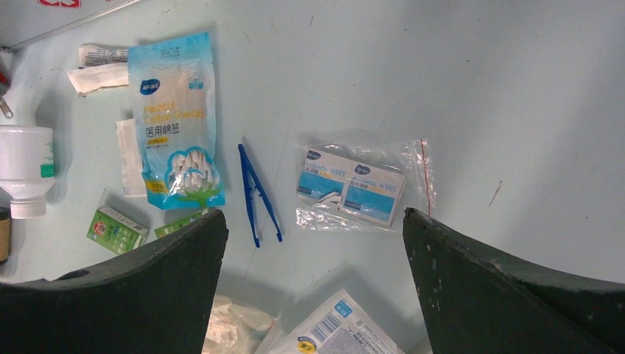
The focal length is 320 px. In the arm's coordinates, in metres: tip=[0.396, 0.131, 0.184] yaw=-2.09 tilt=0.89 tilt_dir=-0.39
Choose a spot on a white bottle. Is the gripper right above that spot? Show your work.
White bottle: pixel (26, 151)
Where the gripper would land: (342, 194)
Offset right in the image ≈ -0.332 m
Offset up in the image ≈ 0.044 m
Image right, in the arm's axes = (cos(yaw), sin(yaw)) = (cos(-2.09), sin(-2.09)) = (-0.496, -0.868)
Image up, in the arm's axes = (-sin(yaw), cos(yaw)) = (0.868, -0.496)
Move = offset right × image right + offset up × image up = -0.332 × (-0.496, -0.868) + 0.044 × (0.868, -0.496) = (0.203, 0.266) m
Goal = tip + move = (0.396, 0.131) + (0.203, 0.266) = (0.599, 0.397) m
Distance to move = √(0.203² + 0.266²) = 0.335 m
Lined up (within 0.02 m)? 0.335 ≥ 0.02, so no
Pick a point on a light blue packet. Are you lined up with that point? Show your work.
Light blue packet: pixel (170, 64)
Where the gripper would land: (342, 194)
Offset right in the image ≈ -0.179 m
Offset up in the image ≈ 0.135 m
Image right, in the arm's axes = (cos(yaw), sin(yaw)) = (cos(-2.09), sin(-2.09)) = (-0.496, -0.868)
Image up, in the arm's axes = (-sin(yaw), cos(yaw)) = (0.868, -0.496)
Move = offset right × image right + offset up × image up = -0.179 × (-0.496, -0.868) + 0.135 × (0.868, -0.496) = (0.206, 0.088) m
Goal = tip + move = (0.396, 0.131) + (0.206, 0.088) = (0.602, 0.219) m
Distance to move = √(0.206² + 0.088²) = 0.224 m
Lined up (within 0.02 m)? 0.224 ≥ 0.02, so no
